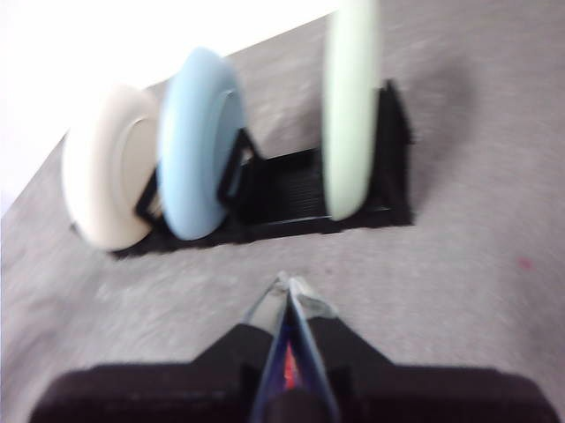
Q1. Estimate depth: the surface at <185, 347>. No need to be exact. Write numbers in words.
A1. Thirty-nine centimetres

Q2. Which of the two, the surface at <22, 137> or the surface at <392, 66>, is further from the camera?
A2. The surface at <22, 137>

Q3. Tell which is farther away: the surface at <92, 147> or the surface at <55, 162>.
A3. The surface at <55, 162>

